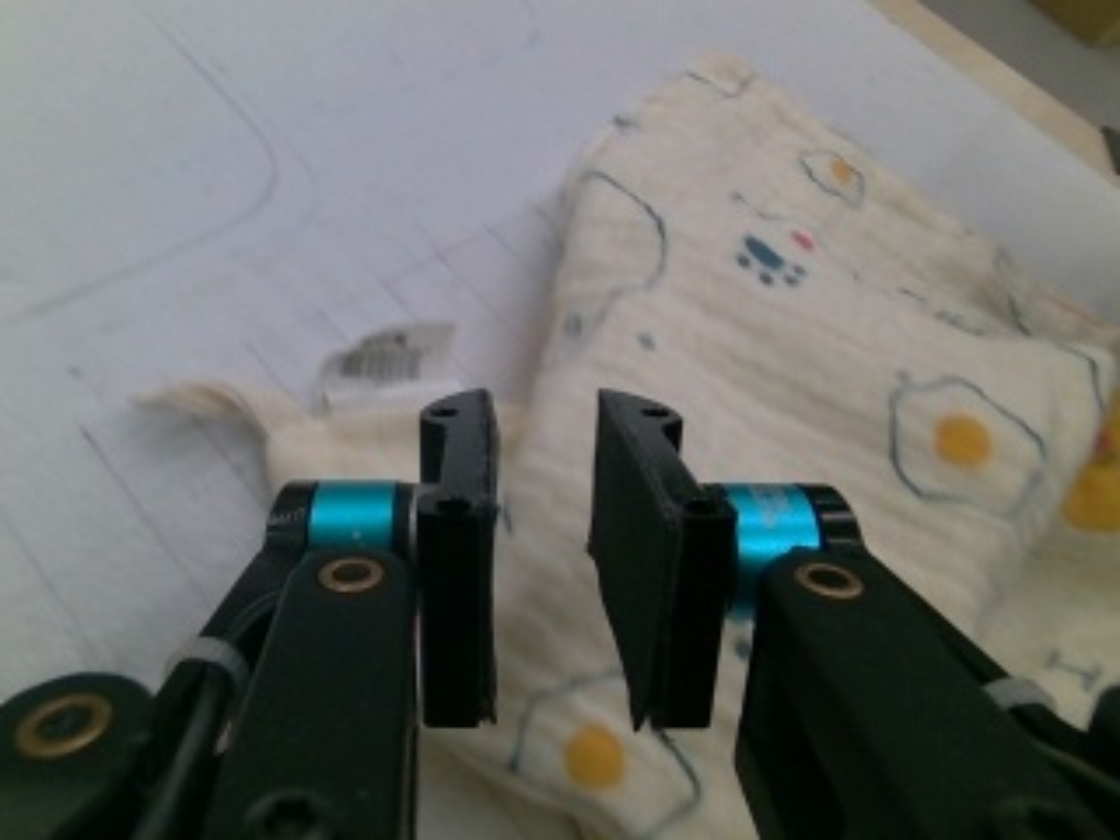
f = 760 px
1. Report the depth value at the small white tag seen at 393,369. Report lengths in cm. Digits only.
18.0
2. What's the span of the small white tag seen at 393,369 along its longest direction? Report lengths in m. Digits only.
0.030
